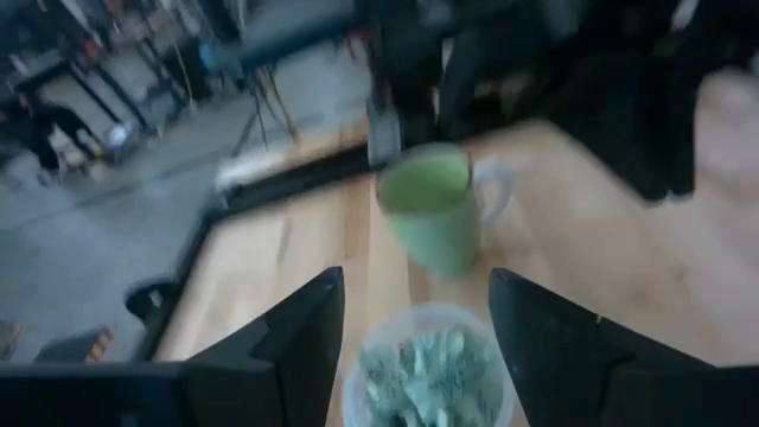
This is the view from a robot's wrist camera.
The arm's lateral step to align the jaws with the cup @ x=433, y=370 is 20 mm to the right.
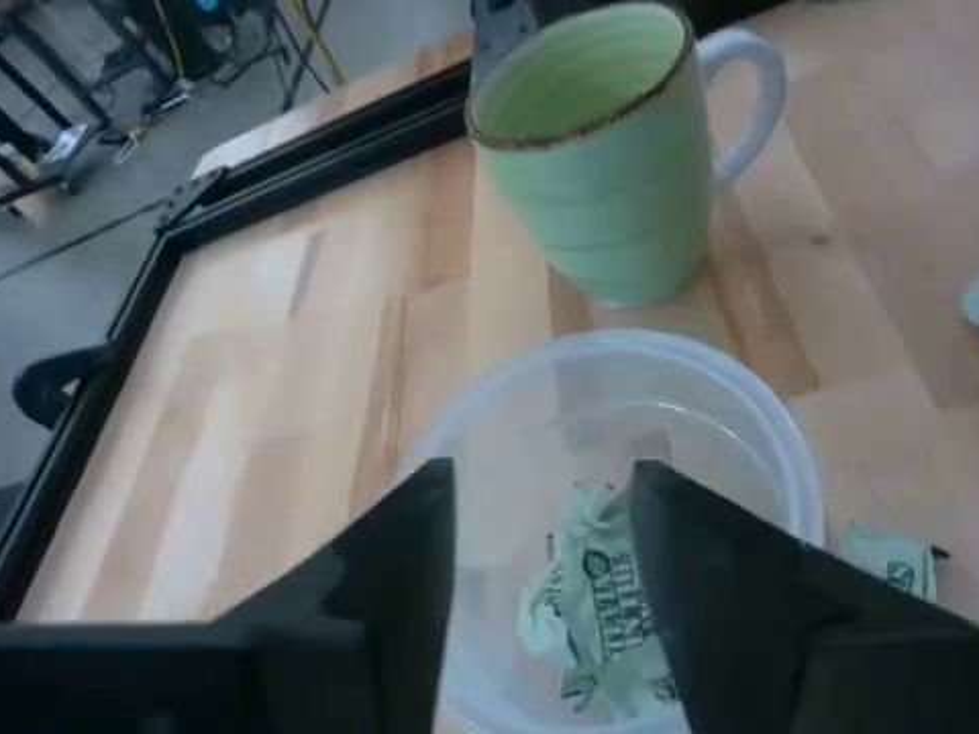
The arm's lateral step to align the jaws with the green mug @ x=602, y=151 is 29 mm to the right.
